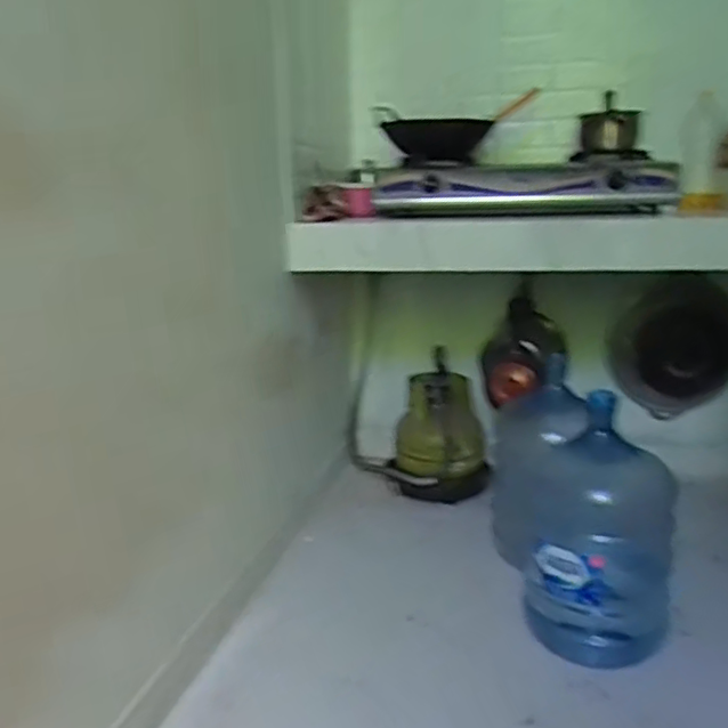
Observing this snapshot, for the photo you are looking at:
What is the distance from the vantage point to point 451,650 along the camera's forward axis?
4.321 ft

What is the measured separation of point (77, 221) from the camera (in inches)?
41.73

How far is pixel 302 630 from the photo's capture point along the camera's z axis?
1373mm

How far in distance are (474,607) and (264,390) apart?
0.61 m

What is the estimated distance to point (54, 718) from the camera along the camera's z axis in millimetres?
962

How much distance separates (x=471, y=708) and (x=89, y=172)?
105.1cm

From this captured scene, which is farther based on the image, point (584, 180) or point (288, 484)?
point (288, 484)

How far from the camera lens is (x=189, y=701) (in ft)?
3.99

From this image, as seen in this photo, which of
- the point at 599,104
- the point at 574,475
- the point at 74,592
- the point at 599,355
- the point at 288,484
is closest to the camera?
the point at 74,592

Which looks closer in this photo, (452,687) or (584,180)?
(452,687)

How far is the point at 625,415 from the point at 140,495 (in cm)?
157.1

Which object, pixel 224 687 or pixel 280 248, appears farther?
pixel 280 248

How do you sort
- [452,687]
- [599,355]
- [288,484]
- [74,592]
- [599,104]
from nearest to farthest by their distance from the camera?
[74,592] → [452,687] → [599,104] → [288,484] → [599,355]

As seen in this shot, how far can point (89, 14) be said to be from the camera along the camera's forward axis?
1.03m

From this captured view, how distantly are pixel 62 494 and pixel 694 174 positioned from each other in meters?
1.74

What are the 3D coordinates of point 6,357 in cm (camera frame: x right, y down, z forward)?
(-50.0, -0.9, 100.5)

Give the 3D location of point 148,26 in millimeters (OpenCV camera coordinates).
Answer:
(-314, -492, 1049)

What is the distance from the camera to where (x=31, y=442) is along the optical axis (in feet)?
3.32

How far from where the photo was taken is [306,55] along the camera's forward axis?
1.51 m

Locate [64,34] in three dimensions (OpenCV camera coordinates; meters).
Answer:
(-0.423, -0.464, 1.014)

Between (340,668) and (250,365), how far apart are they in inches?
23.60

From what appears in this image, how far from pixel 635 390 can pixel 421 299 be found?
2.274ft

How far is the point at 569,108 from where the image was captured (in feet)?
5.58
